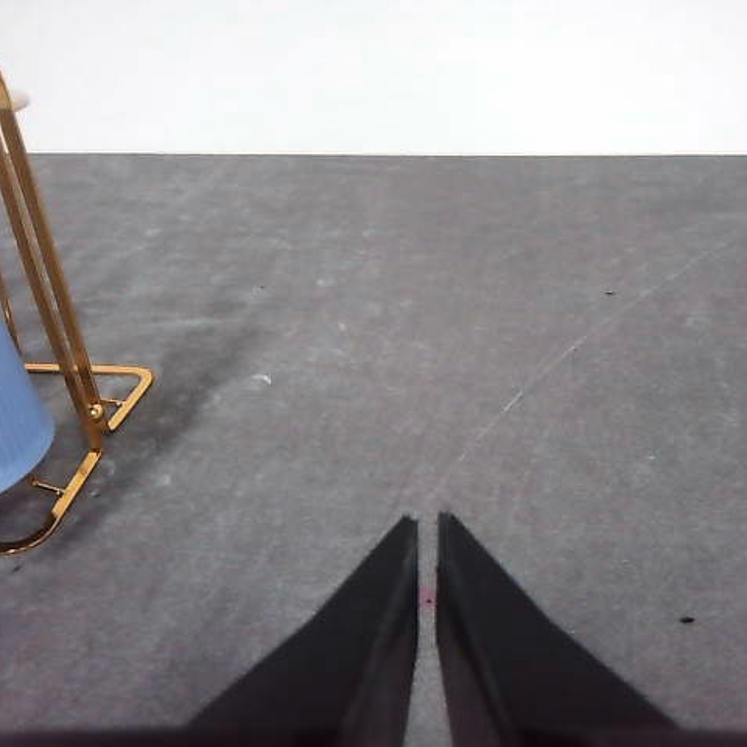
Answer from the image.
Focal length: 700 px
[request] Tell me whether the rack @ <47, 310> is left or right of the end effector.
[reply] Left.
[request] What's the approach-axis offset to the rack @ <47, 310> from the fingertips?
[reply] ~16.9 cm.
